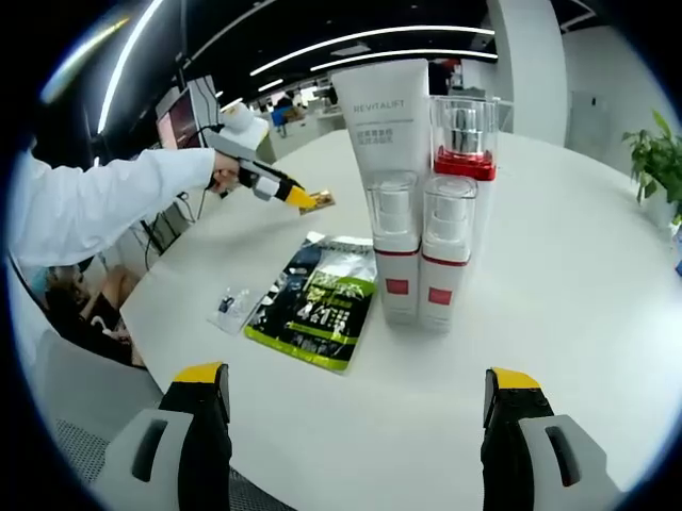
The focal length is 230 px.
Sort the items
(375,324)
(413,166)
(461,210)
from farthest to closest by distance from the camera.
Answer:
(375,324), (413,166), (461,210)

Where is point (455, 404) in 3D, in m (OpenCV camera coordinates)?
(0.071, 0.099, 0.125)

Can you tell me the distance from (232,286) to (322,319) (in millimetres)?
145

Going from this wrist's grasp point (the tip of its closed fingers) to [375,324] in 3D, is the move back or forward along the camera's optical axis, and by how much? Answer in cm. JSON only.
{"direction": "forward", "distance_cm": 6.2}

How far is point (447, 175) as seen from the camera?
0.358ft

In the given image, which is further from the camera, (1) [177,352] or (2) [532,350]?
(1) [177,352]

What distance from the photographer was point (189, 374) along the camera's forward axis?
7.0 centimetres

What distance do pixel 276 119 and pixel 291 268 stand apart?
3.201 m

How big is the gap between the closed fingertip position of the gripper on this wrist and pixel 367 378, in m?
0.041

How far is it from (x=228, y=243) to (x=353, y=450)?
363mm

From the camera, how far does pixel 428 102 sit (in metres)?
0.094

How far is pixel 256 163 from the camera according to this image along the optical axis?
315 millimetres

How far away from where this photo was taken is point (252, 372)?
17.1 cm

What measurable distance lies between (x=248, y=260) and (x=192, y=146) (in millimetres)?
515

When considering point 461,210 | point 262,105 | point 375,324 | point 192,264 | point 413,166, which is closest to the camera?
point 461,210

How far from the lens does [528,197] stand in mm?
298

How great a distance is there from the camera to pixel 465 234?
0.103 meters

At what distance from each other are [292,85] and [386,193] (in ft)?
17.229

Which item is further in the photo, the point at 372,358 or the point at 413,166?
the point at 372,358

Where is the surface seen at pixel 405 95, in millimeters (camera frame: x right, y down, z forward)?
(28, -93, 95)

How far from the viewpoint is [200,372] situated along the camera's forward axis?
7.6cm

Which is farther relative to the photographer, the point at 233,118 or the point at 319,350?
the point at 233,118

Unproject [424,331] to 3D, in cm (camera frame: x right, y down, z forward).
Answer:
(5.8, 5.5, 17.5)

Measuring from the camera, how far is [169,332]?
0.716ft

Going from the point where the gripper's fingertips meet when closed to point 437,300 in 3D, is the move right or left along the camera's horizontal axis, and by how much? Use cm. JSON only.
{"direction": "right", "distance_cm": 4.2}

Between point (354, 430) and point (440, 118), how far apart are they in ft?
0.669

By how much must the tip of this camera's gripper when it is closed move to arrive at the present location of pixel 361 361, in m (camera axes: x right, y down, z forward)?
(-0.006, 0.021, 0.039)
